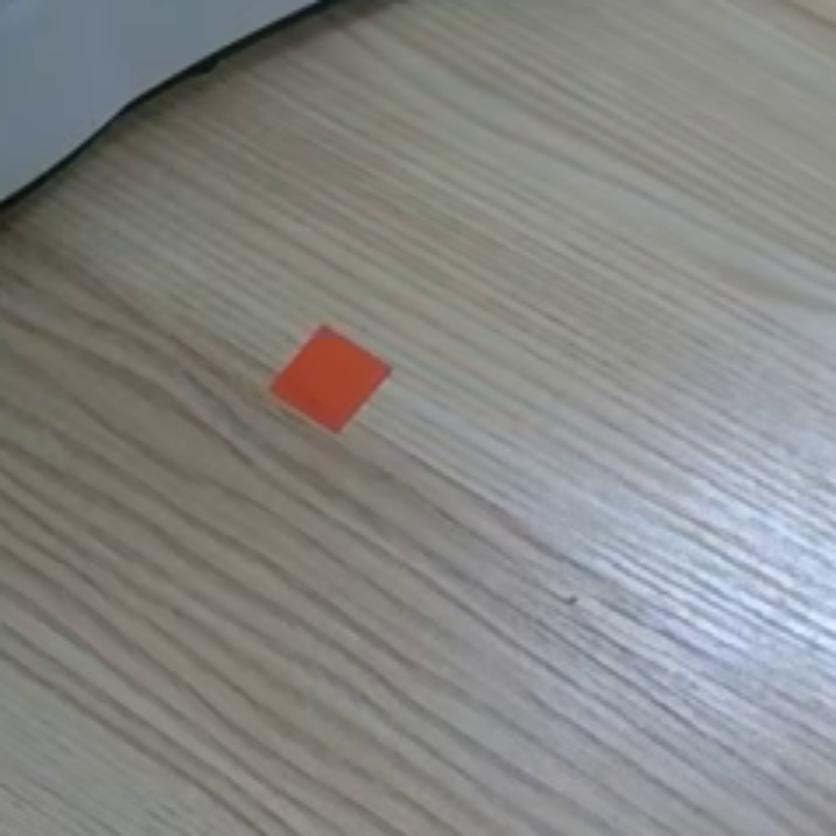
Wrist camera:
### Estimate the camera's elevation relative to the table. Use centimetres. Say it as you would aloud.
Twenty-eight centimetres

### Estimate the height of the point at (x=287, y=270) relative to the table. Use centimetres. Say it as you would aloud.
Zero centimetres

